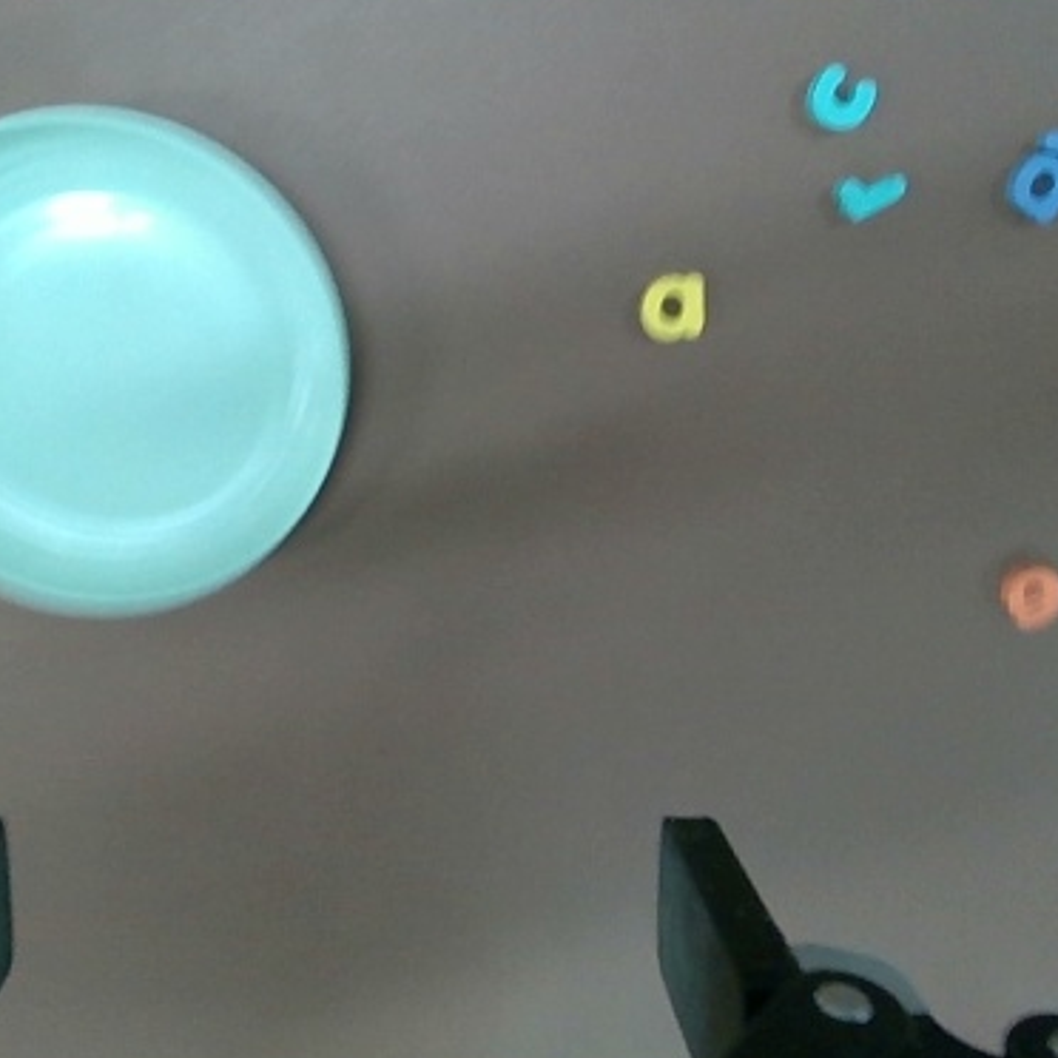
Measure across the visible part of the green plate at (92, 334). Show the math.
Actual size ≈ 20.1 cm
Opposite edges: (89, 109), (89, 612)
Size in the image = 612 - 109 = 503 px
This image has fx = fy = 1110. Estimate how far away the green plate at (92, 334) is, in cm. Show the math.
Depth = focal length × actual size / size in the image = 1110 × 20.1 / 503 = 44.4 cm
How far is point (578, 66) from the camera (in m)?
0.431
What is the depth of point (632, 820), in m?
0.511
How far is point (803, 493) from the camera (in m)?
0.476
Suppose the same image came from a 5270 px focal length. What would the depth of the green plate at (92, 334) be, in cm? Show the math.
Depth = focal length × actual size / size in the image = 5270 × 20.1 / 503 = 210.6 cm
